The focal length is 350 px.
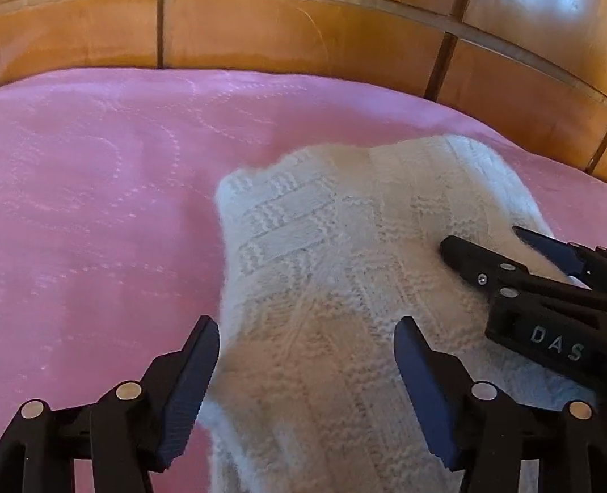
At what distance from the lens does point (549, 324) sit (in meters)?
0.094

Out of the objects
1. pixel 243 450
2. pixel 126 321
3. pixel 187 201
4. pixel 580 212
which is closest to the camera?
pixel 243 450

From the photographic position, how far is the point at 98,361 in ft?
0.497

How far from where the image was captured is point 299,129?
0.320 meters

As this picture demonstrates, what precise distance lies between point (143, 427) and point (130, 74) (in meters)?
0.439

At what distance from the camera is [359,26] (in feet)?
1.205

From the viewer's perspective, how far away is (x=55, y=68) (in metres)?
0.383

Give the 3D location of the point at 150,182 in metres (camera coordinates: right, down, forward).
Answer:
(-0.116, -0.048, 0.243)

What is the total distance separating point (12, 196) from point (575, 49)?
0.697 m

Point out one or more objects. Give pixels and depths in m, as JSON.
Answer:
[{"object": "folded cream knitted garment", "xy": [342, 289], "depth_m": 0.148}]

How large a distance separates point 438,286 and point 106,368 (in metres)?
0.168

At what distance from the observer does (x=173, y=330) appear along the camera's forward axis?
173 millimetres

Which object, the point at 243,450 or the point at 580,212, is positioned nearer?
the point at 243,450

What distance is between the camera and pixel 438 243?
0.166 metres

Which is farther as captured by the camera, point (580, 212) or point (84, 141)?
point (580, 212)

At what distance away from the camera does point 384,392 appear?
122mm

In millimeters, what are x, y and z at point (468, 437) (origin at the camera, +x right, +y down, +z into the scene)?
(37, 44, 64)

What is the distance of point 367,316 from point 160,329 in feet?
0.357
